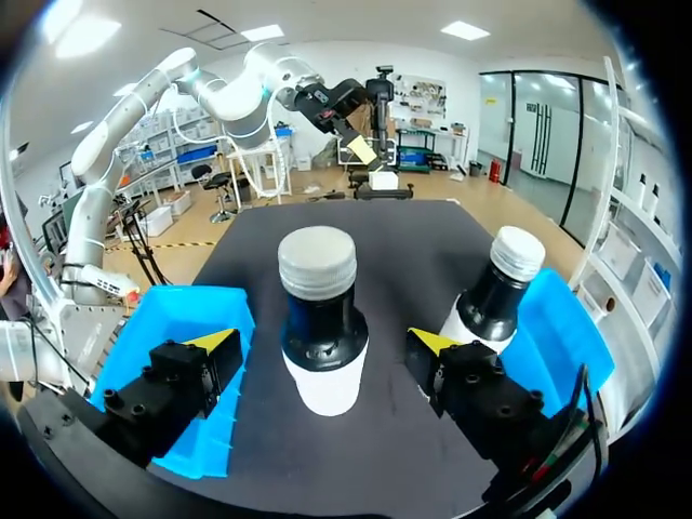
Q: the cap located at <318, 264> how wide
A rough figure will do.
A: 0.04 metres.
